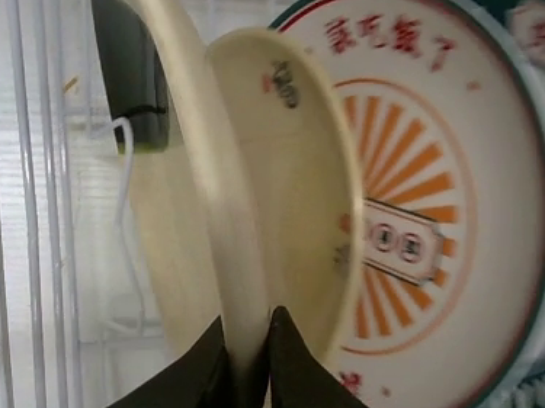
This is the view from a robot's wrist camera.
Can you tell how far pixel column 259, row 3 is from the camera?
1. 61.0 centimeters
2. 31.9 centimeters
2.

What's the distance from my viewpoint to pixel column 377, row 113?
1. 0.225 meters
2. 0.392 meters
1.

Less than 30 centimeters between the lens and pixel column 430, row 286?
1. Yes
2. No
1.

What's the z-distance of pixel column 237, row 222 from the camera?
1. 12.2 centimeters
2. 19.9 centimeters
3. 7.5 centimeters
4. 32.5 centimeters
1.

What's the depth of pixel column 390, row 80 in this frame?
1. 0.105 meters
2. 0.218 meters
2.

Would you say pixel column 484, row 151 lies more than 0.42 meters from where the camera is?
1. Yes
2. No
2.

